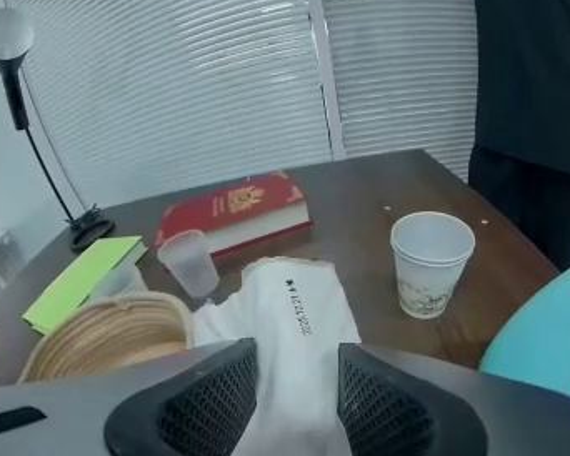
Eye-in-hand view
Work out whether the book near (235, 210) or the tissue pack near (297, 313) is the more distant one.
the book
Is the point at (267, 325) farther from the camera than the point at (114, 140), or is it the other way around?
the point at (114, 140)
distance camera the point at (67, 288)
37.4 cm
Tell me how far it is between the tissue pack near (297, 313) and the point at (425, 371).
5.9 cm
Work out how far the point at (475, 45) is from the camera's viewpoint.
52.1 cm
